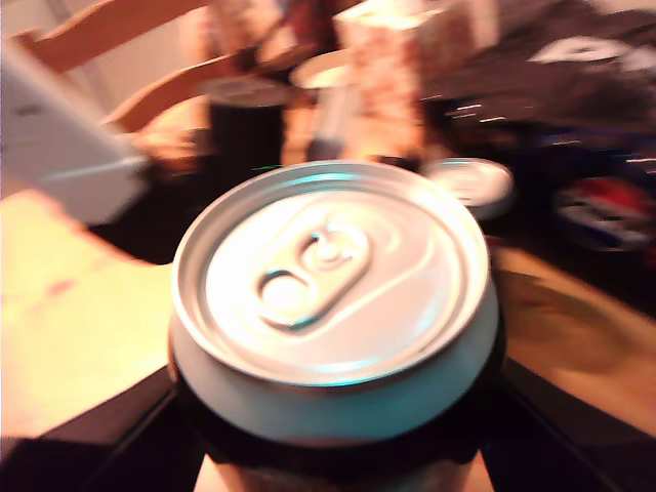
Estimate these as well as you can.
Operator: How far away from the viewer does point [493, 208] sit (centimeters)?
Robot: Point [493, 208] is at a depth of 31.6 centimeters.
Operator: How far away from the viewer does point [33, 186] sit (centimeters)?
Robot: Point [33, 186] is at a depth of 25.8 centimeters.
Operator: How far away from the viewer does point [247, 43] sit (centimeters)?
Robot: Point [247, 43] is at a depth of 82.2 centimeters.
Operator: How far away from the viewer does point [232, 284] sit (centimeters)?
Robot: Point [232, 284] is at a depth of 7.8 centimeters.
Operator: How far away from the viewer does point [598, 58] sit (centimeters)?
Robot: Point [598, 58] is at a depth of 39.7 centimeters.
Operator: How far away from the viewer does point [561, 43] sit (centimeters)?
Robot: Point [561, 43] is at a depth of 43.4 centimeters.
